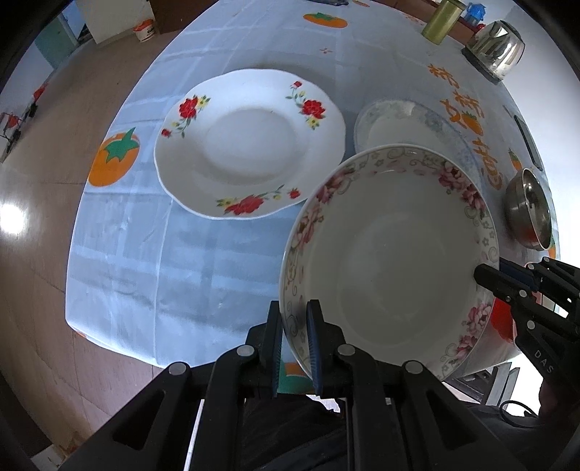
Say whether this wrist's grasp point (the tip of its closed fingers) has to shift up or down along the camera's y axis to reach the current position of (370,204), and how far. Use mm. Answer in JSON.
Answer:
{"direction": "up", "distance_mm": 64}

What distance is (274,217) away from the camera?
0.194m

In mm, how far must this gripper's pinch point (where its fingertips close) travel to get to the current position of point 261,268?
65

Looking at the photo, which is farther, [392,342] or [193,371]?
[392,342]

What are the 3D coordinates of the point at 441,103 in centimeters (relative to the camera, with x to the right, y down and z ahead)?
(24.3, -23.8, 24.1)

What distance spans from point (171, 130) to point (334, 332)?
0.221 m

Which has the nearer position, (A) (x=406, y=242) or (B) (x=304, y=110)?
(A) (x=406, y=242)

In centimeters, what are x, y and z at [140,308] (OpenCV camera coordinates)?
(-14.6, 5.6, 17.3)

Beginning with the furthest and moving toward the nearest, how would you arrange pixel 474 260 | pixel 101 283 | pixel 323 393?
1. pixel 101 283
2. pixel 474 260
3. pixel 323 393

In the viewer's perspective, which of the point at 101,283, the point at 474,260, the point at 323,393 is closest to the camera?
the point at 323,393

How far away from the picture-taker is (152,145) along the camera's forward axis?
0.196 m

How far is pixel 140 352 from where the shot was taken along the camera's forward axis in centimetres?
16.6

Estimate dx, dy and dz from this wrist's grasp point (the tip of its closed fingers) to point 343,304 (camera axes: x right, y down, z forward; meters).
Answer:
(0.034, 0.001, 0.009)

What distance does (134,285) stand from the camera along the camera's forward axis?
0.175m

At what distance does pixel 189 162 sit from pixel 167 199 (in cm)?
4.2

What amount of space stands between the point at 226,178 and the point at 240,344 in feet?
0.488

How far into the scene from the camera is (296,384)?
0.174 meters

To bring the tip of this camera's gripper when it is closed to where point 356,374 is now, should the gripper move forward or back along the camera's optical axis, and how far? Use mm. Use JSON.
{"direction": "back", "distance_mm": 68}

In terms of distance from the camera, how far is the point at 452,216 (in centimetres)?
13.8

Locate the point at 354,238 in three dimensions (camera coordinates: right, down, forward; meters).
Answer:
(0.040, -0.007, 0.139)

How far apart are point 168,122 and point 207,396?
0.228 metres

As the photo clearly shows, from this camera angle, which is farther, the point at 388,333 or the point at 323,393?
the point at 388,333

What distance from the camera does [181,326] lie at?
17.4 centimetres

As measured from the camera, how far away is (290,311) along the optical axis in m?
0.114

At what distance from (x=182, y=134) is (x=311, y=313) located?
20.1 centimetres

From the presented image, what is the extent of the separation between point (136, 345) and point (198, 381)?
0.545 feet

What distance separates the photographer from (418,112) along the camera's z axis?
20.0cm
